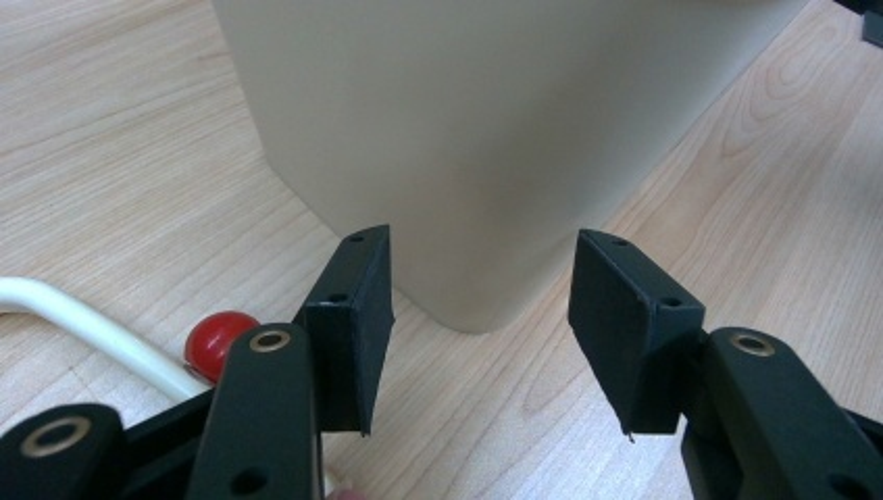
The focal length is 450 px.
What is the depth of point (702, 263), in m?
0.207
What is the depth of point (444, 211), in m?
0.109
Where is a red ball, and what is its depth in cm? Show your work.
Position in the image: (225, 326)
Endpoints: (196, 367), (236, 312)
Size in pixels = √((236 - 196)² + (367 - 312)²) = 68 px
True size ≈ 2.0 cm
Distance = focal length × true size / size in pixels = 450 × 2.0 / 68 = 13.2 cm
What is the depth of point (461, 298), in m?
0.152
